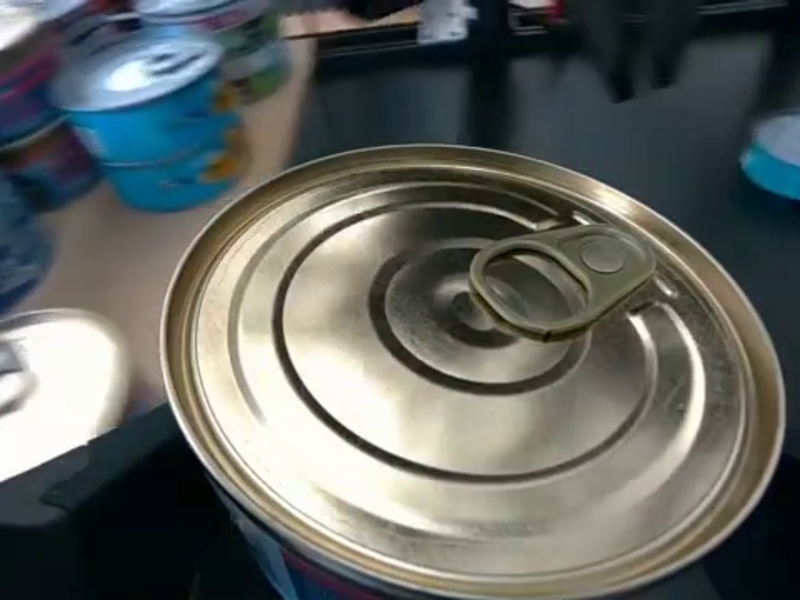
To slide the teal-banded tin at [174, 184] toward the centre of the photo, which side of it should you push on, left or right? Left.
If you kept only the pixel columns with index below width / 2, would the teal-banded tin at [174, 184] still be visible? Yes.
